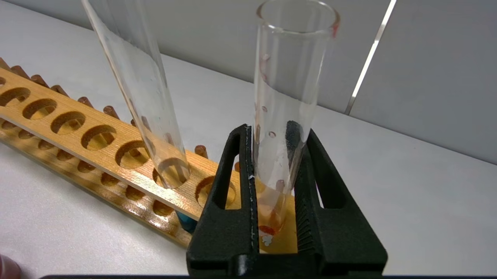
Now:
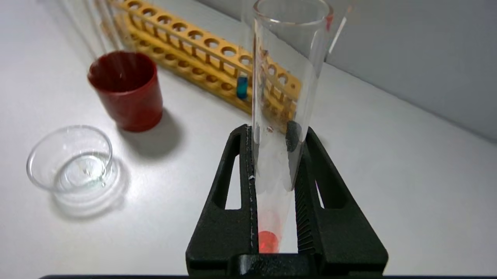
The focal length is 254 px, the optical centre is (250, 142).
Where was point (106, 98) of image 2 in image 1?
out of view
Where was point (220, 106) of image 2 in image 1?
[146, 248]
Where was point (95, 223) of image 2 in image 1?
out of view
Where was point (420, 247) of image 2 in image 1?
out of view
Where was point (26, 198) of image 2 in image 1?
out of view
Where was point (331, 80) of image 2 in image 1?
[356, 147]
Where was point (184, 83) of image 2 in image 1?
[83, 202]
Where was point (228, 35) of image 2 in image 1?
[177, 91]
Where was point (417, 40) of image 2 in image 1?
out of view
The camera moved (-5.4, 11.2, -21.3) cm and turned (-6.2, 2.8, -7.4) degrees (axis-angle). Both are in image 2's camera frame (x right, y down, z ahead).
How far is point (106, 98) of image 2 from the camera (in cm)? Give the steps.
Match in image 1: out of view, so can't triangulate
Estimated depth ~ 30.2 cm
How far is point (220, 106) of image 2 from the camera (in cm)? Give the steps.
Match in image 1: (146, 248)
Lens distortion: small
With the camera's turn undone = (146, 248) rotated by (6.2, -2.8, 7.4) degrees = (124, 204)
Disparity in y = 204 - 106 = 98 px
Pixels from centre = 204 - 142 = 62 px
Depth = (focal length * move down - pixels from centre * move ahead) / disparity = (254 * 11.2 - 62 * (-21.3)) / 98 = (2844.8 - (-1320.6)) / 98 = 4165.4 / 98 = 42.5 cm
